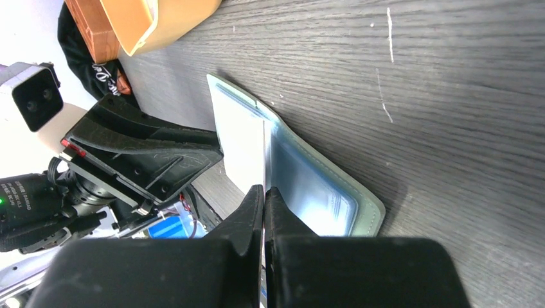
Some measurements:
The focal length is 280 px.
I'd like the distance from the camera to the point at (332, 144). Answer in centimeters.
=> The depth is 13.5 cm.
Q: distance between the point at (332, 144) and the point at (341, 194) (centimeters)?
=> Best guess: 2.4 cm.
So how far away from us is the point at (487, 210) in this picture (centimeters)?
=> That's 8.6 cm.
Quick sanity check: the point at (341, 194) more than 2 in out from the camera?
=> yes
